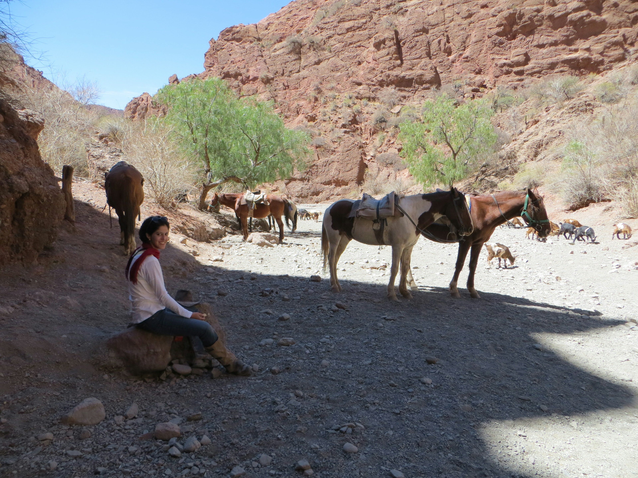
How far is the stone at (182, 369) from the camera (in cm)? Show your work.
Edges: (171, 368), (191, 371)
Physical size ~ 18.4 cm
Size in pixels = sqrt((191 - 171)**2 + (371 - 368)**2) = 20 px
Focal length ~ 390 px
Distance from the camera = focal length * physical size / size in pixels = 390 * 18.4 / 20 = 358.8 cm
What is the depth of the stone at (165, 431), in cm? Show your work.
Edges: (154, 431), (180, 431)
Physical size ~ 18.3 cm
Size in pixels = 180 - 154 = 26 px
Distance from the camera = focal length * physical size / size in pixels = 390 * 18.3 / 26 = 274.5 cm
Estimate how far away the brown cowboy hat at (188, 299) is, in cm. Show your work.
Edges: (176, 301), (199, 301)
Physical size ~ 23.3 cm
Size in pixels = 199 - 176 = 23 px
Distance from the camera = focal length * physical size / size in pixels = 390 * 23.3 / 23 = 395.1 cm
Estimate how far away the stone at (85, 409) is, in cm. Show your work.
Edges: (64, 423), (97, 399)
Physical size ~ 29.5 cm
Size in pixels = sqrt((97 - 64)**2 + (423 - 399)**2) = 41 px
Distance from the camera = focal length * physical size / size in pixels = 390 * 29.5 / 41 = 280.6 cm
